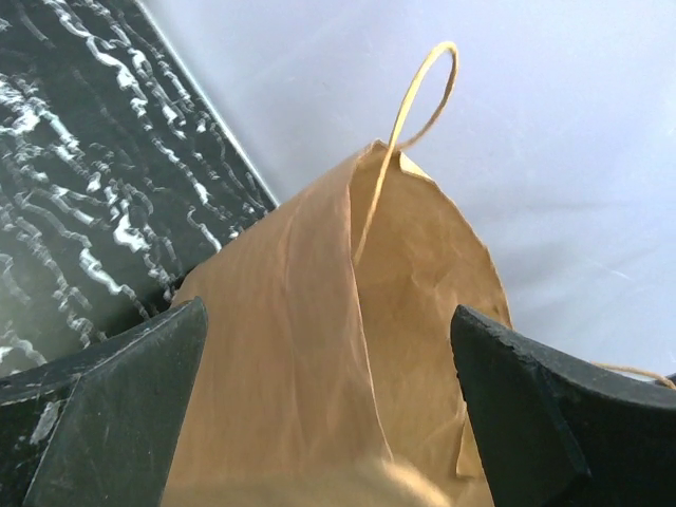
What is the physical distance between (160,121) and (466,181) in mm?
409

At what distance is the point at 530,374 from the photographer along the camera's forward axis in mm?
88

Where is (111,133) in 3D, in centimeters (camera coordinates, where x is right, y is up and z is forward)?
(-24.4, 13.7, 45.6)

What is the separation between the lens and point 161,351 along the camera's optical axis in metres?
0.11

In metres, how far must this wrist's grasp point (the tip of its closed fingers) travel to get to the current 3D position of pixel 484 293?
0.25

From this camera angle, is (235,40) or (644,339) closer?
(235,40)

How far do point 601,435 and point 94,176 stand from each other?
1.558ft

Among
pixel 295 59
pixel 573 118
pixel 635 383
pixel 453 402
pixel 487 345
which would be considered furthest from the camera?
pixel 295 59

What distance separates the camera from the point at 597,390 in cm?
6.9

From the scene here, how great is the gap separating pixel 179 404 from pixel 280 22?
550 millimetres

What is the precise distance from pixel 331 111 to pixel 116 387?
54.7 cm

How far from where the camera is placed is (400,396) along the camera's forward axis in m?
0.39

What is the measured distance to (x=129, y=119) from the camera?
48.0 centimetres

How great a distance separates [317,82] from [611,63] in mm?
346

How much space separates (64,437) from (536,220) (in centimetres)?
60.0

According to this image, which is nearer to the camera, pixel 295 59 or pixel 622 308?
pixel 295 59

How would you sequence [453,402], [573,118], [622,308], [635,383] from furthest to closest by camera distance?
[622,308] > [573,118] > [453,402] > [635,383]

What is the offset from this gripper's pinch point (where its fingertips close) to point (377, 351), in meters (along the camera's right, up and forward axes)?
(0.050, -0.078, 0.273)

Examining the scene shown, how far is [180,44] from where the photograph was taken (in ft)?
1.94

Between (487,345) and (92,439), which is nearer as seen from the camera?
(92,439)

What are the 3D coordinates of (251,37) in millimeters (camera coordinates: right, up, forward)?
(-109, 303, 568)

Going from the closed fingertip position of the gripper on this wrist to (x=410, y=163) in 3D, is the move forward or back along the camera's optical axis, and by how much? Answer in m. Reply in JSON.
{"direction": "forward", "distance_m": 0.168}

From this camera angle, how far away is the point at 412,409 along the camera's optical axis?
0.38 m

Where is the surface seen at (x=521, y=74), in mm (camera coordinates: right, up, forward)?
(221, 211, 476)

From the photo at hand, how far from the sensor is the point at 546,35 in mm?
450

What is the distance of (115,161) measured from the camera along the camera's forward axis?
45.0 cm

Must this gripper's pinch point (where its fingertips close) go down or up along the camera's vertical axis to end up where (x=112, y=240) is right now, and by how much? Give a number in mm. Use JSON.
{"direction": "up", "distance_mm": 36}
